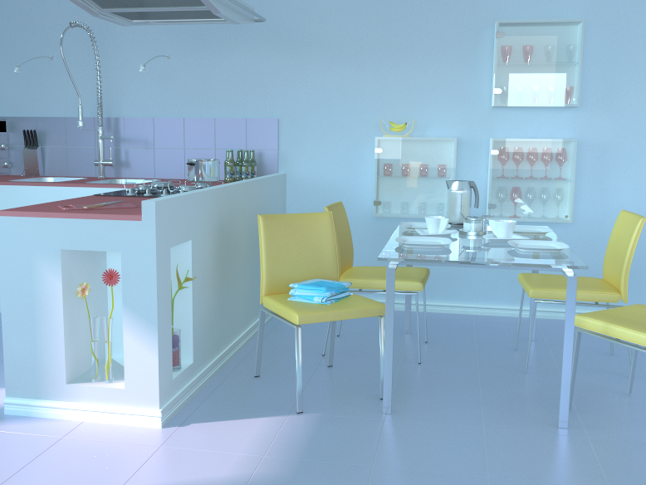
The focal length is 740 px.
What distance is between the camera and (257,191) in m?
3.78

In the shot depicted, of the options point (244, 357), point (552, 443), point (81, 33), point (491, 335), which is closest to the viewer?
point (552, 443)

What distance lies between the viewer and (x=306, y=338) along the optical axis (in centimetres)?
376

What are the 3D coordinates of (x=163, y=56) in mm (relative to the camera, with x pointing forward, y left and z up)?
(4350, 946, 1103)

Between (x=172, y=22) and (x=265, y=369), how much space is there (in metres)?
1.83

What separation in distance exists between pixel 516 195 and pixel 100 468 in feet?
8.72

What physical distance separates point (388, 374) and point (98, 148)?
2.57 m

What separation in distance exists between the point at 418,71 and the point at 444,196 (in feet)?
2.41

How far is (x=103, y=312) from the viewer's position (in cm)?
291

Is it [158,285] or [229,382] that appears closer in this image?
[158,285]

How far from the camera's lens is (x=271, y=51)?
432cm

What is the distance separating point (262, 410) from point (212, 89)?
7.56ft

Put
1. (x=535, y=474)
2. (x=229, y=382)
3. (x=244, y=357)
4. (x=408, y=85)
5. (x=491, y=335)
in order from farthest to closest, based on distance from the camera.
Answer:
(x=408, y=85), (x=491, y=335), (x=244, y=357), (x=229, y=382), (x=535, y=474)

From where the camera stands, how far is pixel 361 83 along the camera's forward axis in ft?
13.9

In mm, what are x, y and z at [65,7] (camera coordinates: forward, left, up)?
(4504, 1583, 1445)

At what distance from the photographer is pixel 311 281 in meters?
2.98

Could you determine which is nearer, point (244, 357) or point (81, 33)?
point (244, 357)

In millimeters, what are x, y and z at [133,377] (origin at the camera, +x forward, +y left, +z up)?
(2592, 670, -477)

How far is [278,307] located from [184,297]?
37cm

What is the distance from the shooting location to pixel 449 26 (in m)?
4.12

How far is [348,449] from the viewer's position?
2.44 m

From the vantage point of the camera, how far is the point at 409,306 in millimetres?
3855

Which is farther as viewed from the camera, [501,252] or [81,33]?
[81,33]
